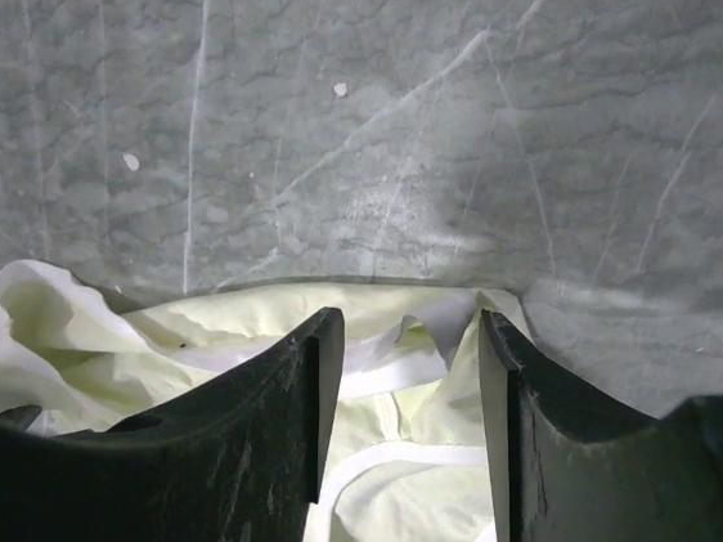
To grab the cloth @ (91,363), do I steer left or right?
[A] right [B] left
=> B
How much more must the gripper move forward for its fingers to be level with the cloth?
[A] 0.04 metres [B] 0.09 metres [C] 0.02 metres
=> A
